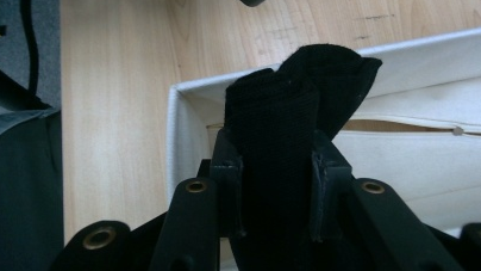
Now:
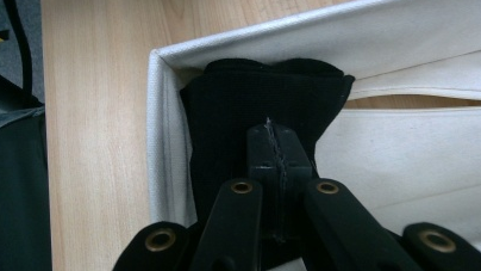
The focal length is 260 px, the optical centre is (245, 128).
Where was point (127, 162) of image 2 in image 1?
[135, 166]
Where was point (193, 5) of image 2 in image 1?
[197, 30]
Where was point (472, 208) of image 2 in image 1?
[421, 215]
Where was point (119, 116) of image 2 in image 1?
[128, 125]
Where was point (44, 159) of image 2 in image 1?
[52, 159]
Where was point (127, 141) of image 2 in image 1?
[135, 147]
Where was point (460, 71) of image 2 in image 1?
[417, 102]
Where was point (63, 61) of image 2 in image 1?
[79, 73]
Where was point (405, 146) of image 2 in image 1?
[370, 162]
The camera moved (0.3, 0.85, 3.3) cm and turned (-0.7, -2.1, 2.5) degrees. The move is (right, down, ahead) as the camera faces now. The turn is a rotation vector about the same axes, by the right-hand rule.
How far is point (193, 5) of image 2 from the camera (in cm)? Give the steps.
Match in image 1: (197, 30)
Lens distortion: small
Corrected for the turn = (197, 30) rotated by (0.7, 2.1, -2.5) degrees = (202, 29)
Disparity in y = 29 − 5 = 24 px
Pixels from centre = 29 − 128 = -99 px
Depth = (focal length × move down − pixels from centre × move ahead) ÷ disparity = (260 × 0.85 − (-99) × 3.3) ÷ 24 = (221 − (-326.7)) ÷ 24 = 547.7 ÷ 24 = 22.8 cm
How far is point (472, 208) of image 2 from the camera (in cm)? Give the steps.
Match in image 1: (421, 215)
Lens distortion: small
Corrected for the turn = (421, 215) rotated by (0.7, 2.1, -2.5) degrees = (438, 206)
Disparity in x = 438 − 472 = -34 px
Pixels from centre = 438 − 245 = 193 px
Depth = (focal length × move right − pixels from centre × move ahead) ÷ disparity = (260 × 0.3 − 193 × 3.3) ÷ (-34) = (78 − 636.9) ÷ (-34) = -558.9 ÷ (-34) = 16.4 cm
